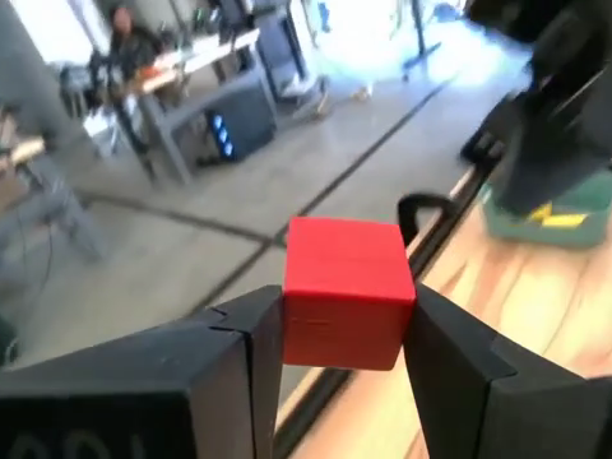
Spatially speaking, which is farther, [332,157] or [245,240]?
[332,157]

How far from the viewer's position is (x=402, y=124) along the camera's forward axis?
3.362 metres

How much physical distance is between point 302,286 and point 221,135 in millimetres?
3632

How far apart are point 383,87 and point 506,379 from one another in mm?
4537

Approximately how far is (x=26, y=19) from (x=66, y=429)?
16.811ft

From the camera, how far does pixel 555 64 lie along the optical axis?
0.682ft

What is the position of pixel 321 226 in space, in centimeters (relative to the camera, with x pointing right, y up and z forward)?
(0.4, 0.1, 11.7)

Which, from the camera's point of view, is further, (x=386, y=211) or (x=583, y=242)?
(x=386, y=211)

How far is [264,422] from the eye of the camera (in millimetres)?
79

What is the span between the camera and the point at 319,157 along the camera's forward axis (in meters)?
3.270

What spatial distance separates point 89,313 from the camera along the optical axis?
2.345 metres

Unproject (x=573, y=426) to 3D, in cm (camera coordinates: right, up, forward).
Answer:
(2.9, -2.2, 4.5)

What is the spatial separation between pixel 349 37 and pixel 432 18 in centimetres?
100.8

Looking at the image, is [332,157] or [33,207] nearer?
[33,207]

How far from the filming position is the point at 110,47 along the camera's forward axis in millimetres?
3369

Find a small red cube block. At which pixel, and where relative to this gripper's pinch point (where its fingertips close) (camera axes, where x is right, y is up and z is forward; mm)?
[349, 292], offset (1, 6, -13)

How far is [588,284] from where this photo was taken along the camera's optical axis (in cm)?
47.6

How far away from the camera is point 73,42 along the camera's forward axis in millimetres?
4011
